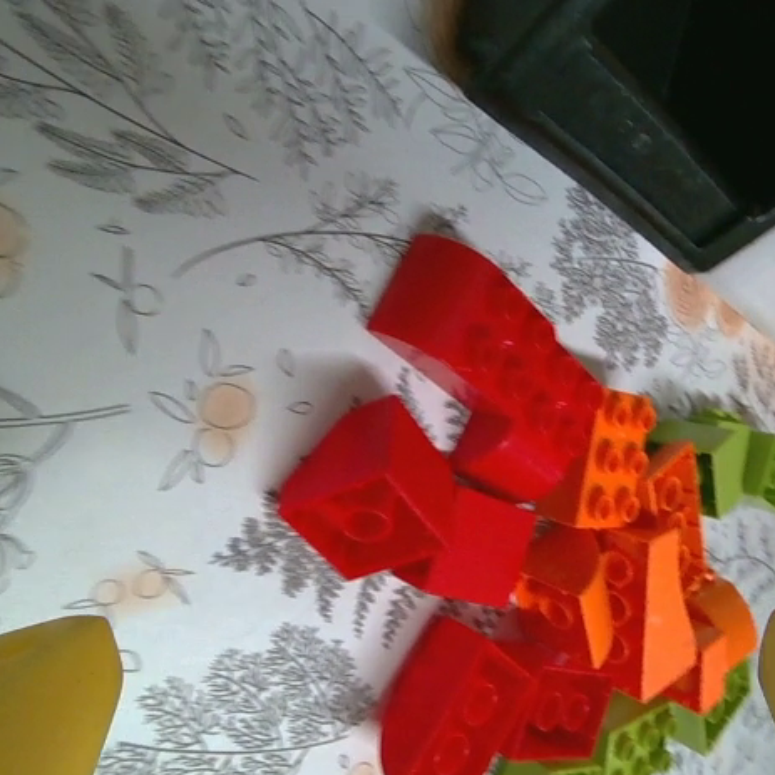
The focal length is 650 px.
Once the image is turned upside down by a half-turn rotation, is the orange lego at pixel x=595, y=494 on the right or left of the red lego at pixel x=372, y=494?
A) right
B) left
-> B) left
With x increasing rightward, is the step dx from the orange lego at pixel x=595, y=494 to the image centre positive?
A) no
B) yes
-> A) no
